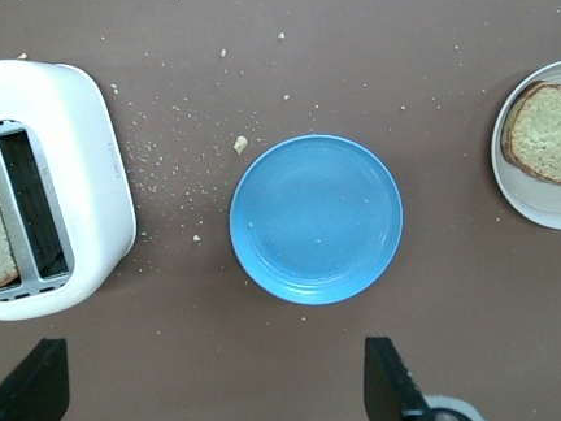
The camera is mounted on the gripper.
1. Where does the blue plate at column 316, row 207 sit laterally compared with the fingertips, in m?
0.087 m right
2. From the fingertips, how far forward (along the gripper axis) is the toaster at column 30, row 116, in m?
0.253 m
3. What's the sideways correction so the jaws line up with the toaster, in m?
0.169 m left
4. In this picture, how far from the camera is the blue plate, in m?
0.587 m
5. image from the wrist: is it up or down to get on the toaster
up
